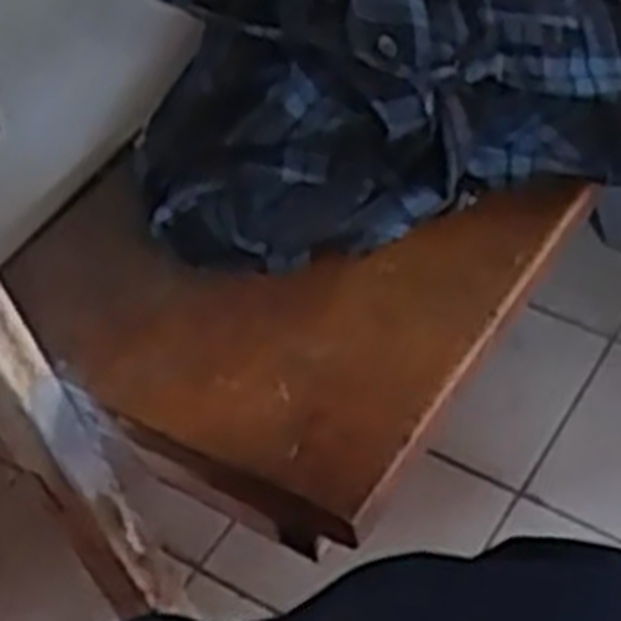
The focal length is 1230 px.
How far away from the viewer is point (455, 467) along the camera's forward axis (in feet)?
3.683

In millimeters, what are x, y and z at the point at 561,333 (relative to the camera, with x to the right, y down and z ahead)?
(249, 23, 1220)

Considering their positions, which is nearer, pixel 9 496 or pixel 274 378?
pixel 274 378

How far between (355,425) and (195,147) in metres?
0.175

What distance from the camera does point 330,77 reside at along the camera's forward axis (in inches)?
25.90

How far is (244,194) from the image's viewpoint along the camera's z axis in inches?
26.00

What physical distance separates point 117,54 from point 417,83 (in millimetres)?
597

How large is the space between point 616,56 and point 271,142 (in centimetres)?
20.8

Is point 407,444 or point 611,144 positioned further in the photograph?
point 611,144

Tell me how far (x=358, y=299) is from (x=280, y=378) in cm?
6.8

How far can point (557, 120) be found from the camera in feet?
2.310

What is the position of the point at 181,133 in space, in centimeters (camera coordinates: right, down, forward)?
(-7.2, -9.9, 68.6)

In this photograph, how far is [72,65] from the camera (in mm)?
1185

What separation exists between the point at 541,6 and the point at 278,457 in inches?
11.73

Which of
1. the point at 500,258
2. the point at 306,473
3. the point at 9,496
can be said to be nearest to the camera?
the point at 306,473

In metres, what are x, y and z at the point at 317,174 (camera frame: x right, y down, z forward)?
(0.004, -0.073, 0.661)

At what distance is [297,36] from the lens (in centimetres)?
66.4

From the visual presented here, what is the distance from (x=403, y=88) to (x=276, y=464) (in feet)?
0.676

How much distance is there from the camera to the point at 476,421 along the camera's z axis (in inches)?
45.39

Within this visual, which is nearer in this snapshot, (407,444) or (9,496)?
(407,444)

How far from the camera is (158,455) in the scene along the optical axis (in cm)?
65.6

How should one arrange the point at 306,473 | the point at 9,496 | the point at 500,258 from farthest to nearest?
the point at 9,496
the point at 500,258
the point at 306,473

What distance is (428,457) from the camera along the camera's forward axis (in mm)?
1126
